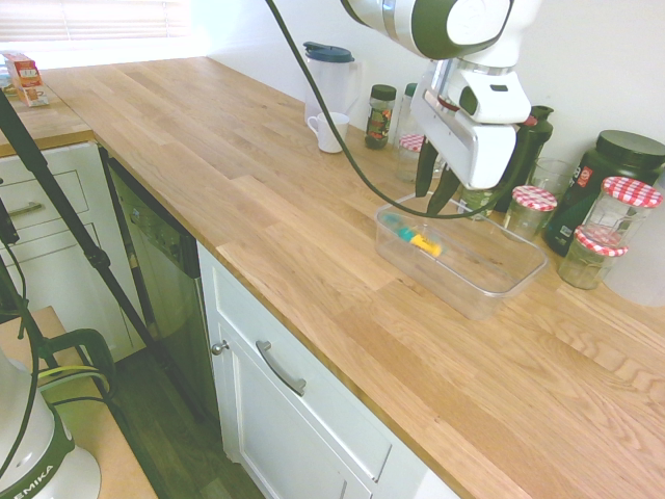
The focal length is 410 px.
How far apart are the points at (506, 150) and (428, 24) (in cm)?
16.7
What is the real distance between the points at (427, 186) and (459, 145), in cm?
12.8
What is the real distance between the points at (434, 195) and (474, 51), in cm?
21.0
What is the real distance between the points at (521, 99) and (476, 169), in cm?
8.5
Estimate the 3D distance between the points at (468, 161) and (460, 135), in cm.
3.6
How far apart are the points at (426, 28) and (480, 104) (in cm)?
10.5
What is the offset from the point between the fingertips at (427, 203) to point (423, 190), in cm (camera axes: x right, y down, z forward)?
-0.5, -1.9, 0.5
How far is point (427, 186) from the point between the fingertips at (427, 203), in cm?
2.5
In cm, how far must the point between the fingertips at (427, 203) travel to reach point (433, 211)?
2.7
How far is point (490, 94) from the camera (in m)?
0.43
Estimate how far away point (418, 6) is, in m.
0.36
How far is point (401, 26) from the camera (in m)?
0.39
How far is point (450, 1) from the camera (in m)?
0.35
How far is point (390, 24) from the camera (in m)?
0.40
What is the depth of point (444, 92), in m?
0.48
